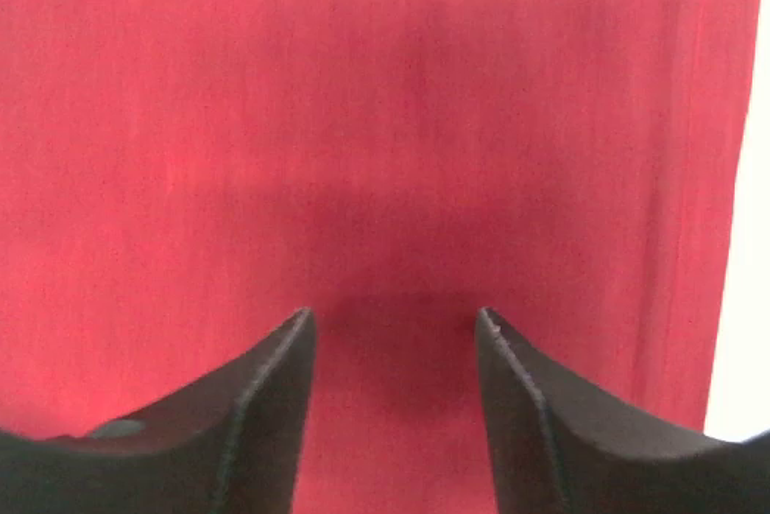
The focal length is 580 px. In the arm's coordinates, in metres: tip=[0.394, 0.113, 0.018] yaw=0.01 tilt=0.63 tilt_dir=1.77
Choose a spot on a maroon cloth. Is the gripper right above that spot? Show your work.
Maroon cloth: at (393, 109)
Spot straight below the gripper: (397, 313)
Error right in the image ≈ 0.000 m
Error up in the image ≈ 0.053 m
Image right, in the arm's axes = (cos(yaw), sin(yaw)) = (cos(0.01), sin(0.01)) = (1.000, 0.010)
Image up, in the arm's axes = (-sin(yaw), cos(yaw)) = (-0.010, 1.000)
Move = error right × image right + error up × image up = 0.000 × (1.000, 0.010) + 0.053 × (-0.010, 1.000) = (-0.001, 0.053) m
Goal = tip + move = (0.394, 0.113) + (-0.001, 0.053) = (0.393, 0.166) m
Length of the move = √((-0.001)² + 0.053²) = 0.053 m
Lined up (within 0.02 m)? 0.053 ≥ 0.02, so no
